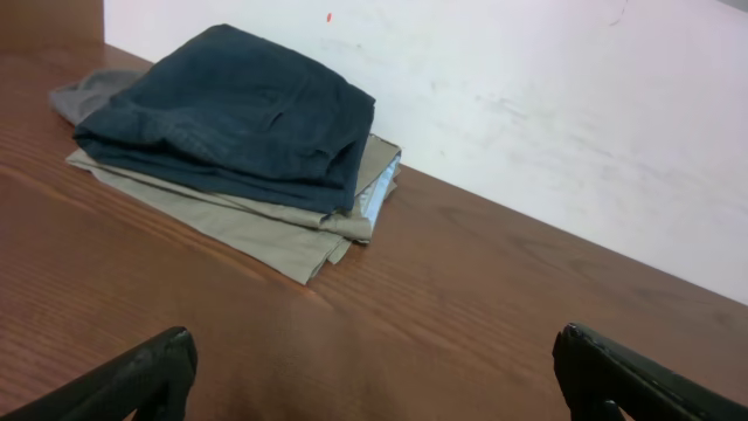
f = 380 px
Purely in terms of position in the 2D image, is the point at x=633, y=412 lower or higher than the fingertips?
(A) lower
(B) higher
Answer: A
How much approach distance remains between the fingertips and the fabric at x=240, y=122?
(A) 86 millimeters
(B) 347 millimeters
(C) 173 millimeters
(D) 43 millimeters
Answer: B
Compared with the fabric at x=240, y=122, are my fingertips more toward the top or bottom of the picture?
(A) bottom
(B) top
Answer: A
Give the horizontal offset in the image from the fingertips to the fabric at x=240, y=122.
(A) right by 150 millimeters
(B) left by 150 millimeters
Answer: B
